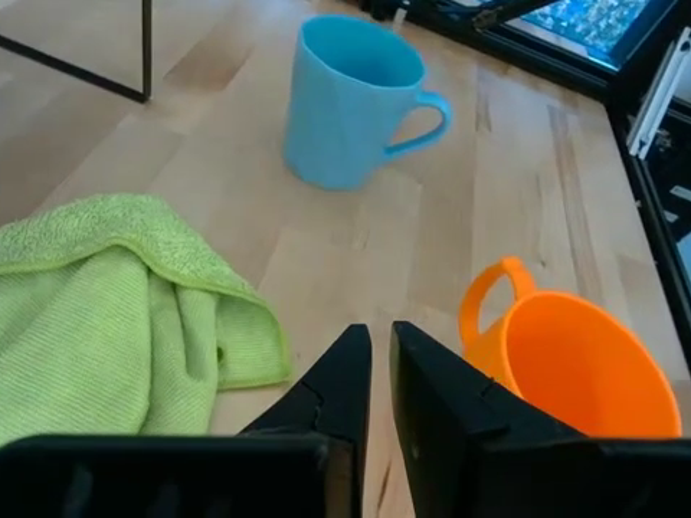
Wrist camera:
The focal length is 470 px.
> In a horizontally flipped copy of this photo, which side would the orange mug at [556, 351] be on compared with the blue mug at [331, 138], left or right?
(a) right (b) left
(b)
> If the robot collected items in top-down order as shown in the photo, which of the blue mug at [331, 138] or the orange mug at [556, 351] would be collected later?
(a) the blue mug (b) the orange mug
(b)
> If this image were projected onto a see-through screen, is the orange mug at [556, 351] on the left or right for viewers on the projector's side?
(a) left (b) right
(b)
